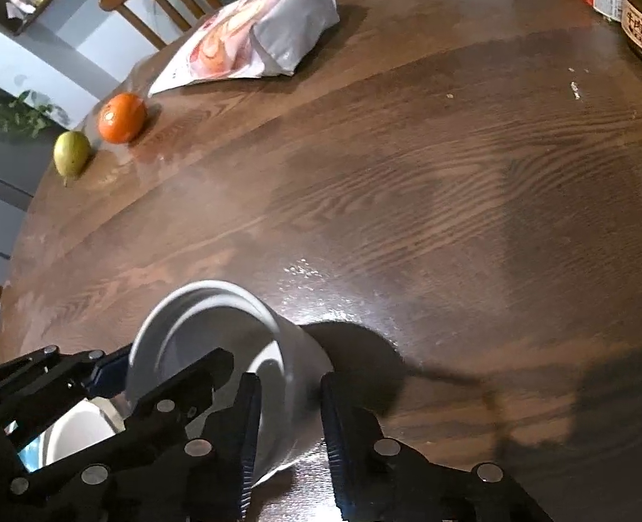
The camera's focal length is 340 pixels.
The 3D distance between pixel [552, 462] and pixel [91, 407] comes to 22.8 centimetres.
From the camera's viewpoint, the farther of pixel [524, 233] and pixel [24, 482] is pixel [524, 233].
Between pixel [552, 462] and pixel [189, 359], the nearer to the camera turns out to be pixel [552, 462].
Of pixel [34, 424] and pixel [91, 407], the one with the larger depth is pixel [91, 407].
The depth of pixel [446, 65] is 19.2 centimetres.
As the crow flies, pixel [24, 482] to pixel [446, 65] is 28.7 centimetres.
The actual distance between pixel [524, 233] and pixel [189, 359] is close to 16.7 centimetres.
